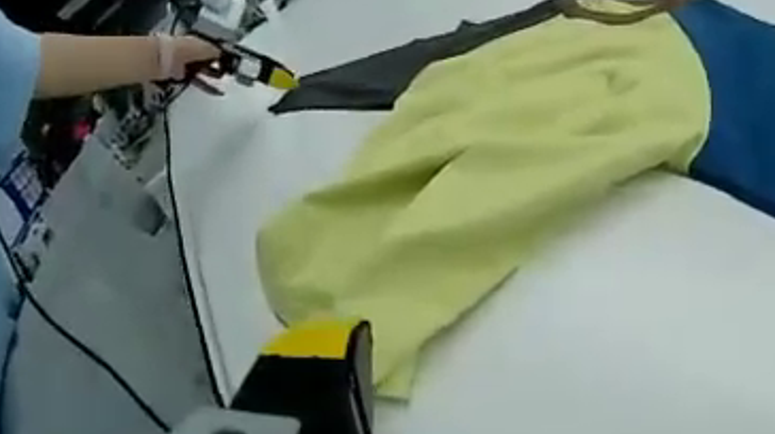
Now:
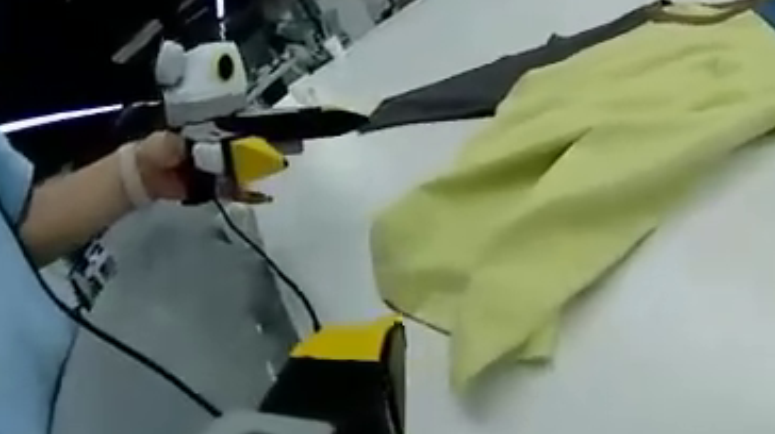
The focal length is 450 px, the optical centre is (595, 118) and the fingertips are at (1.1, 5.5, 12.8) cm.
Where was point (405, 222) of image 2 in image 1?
[288, 233]
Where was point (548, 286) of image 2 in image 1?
[411, 319]
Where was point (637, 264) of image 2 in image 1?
[500, 307]
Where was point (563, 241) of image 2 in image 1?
[430, 272]
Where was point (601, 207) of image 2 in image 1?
[471, 238]
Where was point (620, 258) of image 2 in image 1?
[482, 298]
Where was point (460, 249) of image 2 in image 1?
[335, 269]
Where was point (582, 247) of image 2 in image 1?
[447, 281]
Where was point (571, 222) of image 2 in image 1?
[441, 251]
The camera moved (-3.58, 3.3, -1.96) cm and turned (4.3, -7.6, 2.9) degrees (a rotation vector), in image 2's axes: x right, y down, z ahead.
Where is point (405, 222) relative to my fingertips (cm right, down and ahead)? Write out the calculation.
In image 1: (288, 233)
Lens distortion: too large to triangulate
Estimated depth ≈ 26.8 cm
Right of the camera ≈ -12.3 cm
Down from the camera ≈ 6.7 cm
From the fingertips = (right, down, depth) - fingertips = (-12.3, 6.7, 26.8) - (1.1, 5.5, 12.8) = (-13.4, 1.2, 14.0) cm
Between the fingers? no
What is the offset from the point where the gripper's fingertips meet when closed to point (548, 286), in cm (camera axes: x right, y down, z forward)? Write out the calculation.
In image 1: (411, 319)
Lens distortion: too large to triangulate
Estimated depth ≈ 21.2 cm
Right of the camera ≈ -2.3 cm
Down from the camera ≈ 8.3 cm
From the fingertips = (right, down, depth) - fingertips = (-2.3, 8.3, 21.2) - (1.1, 5.5, 12.8) = (-3.4, 2.8, 8.4) cm
Between the fingers? no
